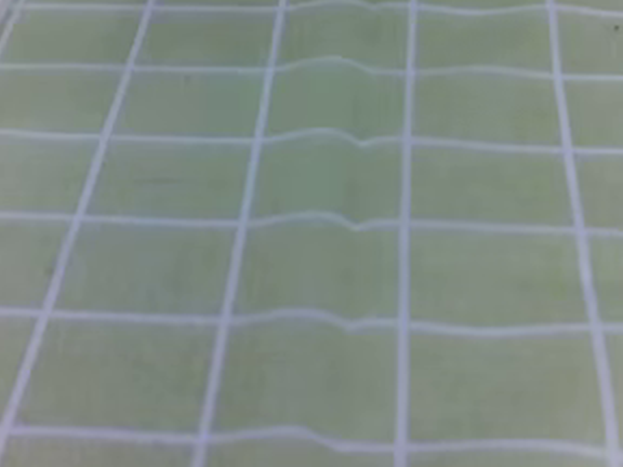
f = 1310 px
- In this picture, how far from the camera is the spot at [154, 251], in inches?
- 14.1 in
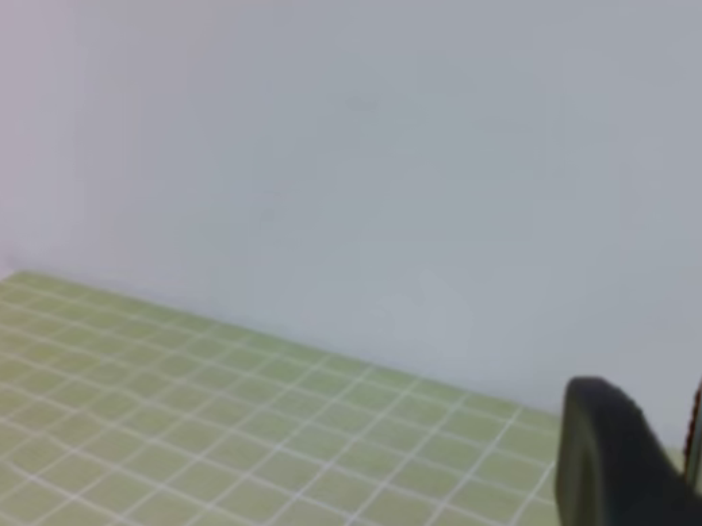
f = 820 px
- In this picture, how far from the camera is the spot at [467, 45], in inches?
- 22.8 in
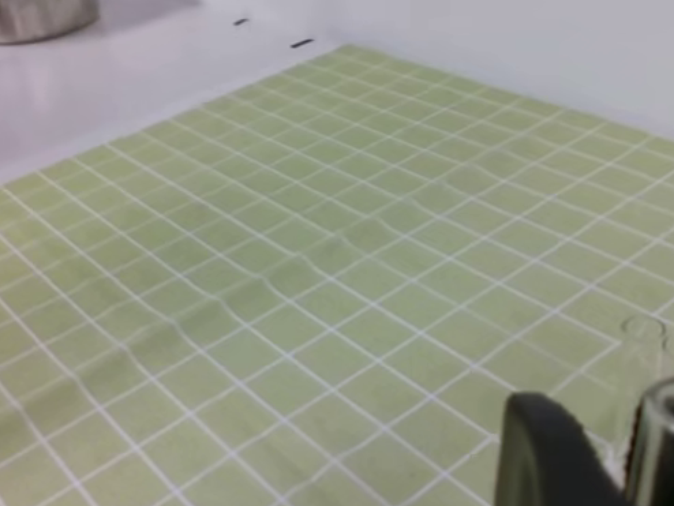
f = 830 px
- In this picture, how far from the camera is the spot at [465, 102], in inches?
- 33.0 in
